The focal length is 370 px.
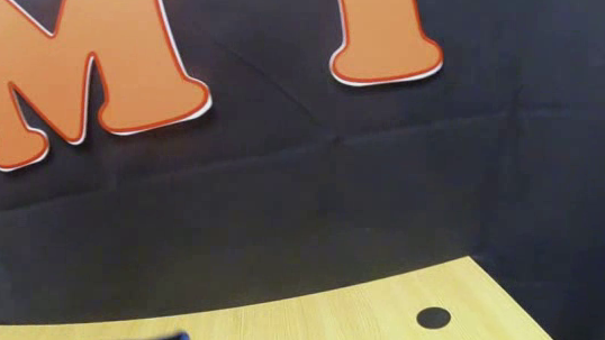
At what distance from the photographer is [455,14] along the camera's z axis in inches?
16.96

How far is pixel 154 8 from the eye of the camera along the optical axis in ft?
1.250

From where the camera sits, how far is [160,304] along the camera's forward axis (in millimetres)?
595

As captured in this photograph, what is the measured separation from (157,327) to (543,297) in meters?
0.849

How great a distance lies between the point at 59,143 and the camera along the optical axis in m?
0.432

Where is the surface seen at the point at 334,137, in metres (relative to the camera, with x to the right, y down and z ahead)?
(0.045, -0.051, 0.493)

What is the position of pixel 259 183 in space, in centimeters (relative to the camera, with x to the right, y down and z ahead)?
(-6.1, 2.2, 50.9)

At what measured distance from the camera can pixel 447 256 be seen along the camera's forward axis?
633 mm

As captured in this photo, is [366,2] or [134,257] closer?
[366,2]

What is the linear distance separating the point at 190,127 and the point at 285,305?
39.5cm

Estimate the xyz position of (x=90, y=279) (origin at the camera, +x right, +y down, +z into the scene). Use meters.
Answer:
(-0.385, 0.224, 0.547)

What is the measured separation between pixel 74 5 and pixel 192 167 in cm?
31.2

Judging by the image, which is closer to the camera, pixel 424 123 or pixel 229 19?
pixel 229 19

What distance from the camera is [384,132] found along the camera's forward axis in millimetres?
498

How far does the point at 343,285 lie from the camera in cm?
62.8

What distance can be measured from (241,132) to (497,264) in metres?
0.591

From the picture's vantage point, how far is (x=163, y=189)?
491mm

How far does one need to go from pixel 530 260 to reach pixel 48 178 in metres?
0.939

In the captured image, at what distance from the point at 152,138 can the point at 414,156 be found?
0.374 m

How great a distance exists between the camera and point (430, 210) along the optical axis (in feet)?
1.882
